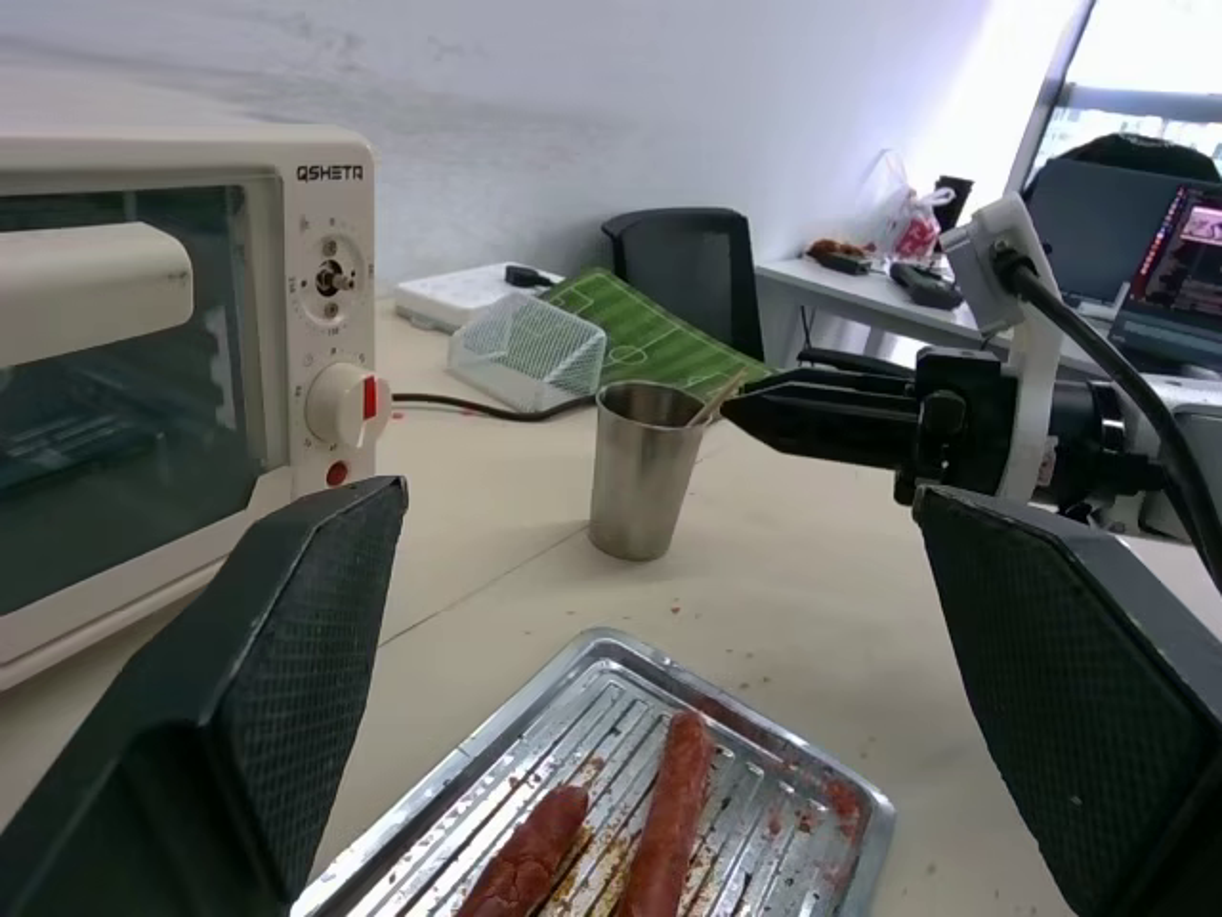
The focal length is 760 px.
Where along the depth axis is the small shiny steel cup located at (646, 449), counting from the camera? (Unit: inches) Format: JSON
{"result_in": 15.2}
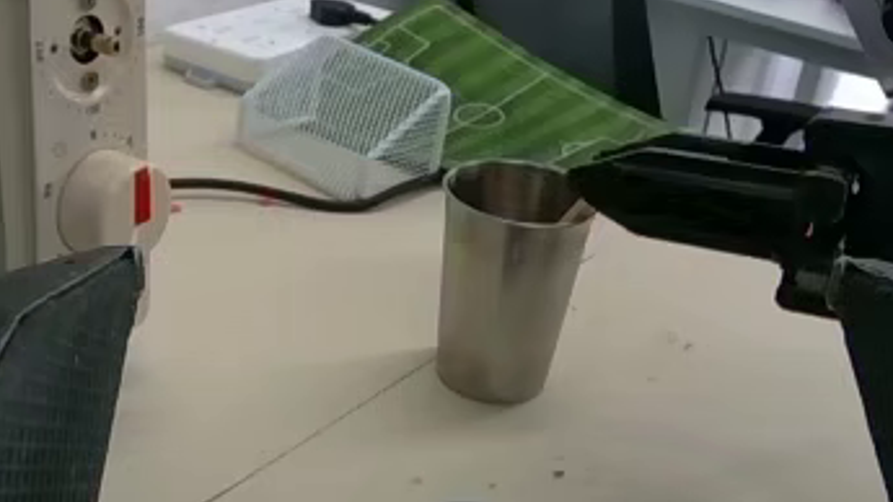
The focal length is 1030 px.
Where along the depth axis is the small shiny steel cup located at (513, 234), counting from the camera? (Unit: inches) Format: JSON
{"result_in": 15.0}
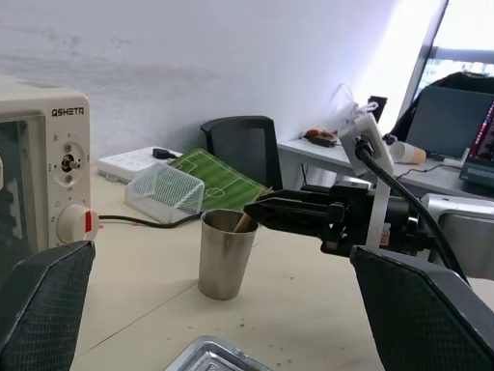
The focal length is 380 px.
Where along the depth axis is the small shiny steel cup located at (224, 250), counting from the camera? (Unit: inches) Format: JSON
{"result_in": 15.3}
